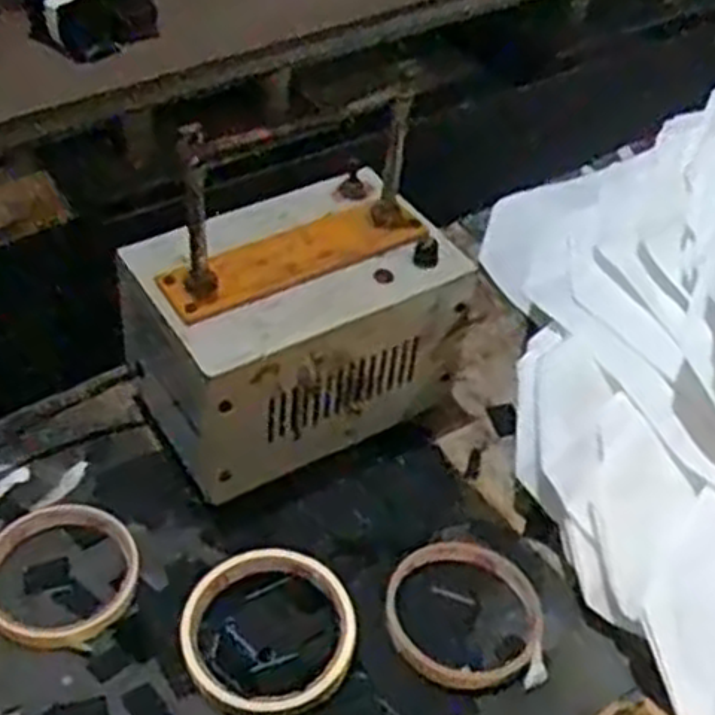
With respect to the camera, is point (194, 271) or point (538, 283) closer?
point (194, 271)

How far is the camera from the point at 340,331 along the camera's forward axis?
1.757 ft

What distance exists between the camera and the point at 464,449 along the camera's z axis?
2.080ft

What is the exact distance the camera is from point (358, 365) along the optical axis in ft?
1.858

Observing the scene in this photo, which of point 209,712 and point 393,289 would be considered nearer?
point 209,712

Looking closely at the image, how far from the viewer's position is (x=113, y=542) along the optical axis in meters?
0.560

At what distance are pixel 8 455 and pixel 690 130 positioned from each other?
0.476 meters

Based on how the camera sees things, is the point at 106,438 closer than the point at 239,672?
No

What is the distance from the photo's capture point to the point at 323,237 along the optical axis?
1.865 ft

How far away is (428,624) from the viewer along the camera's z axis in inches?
21.18

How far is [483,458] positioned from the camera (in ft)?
2.081

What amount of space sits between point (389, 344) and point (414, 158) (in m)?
0.309

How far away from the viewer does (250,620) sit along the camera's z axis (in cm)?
52.5

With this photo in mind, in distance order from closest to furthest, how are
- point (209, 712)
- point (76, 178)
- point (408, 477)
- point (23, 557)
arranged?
point (209, 712) < point (23, 557) < point (408, 477) < point (76, 178)

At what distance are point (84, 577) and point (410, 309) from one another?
234 millimetres

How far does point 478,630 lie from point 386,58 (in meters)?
0.427

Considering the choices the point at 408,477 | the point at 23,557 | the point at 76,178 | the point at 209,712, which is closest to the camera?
the point at 209,712

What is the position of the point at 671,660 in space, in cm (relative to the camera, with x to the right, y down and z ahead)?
(15.0, 14.5, 49.6)

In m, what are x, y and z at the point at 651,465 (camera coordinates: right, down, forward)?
(0.161, 0.059, 0.563)

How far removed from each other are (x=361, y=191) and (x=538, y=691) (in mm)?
304

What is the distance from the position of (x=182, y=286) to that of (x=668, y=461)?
282mm

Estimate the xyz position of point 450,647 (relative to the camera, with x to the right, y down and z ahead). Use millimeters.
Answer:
(48, 151, 530)

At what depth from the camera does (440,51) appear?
30.12 inches
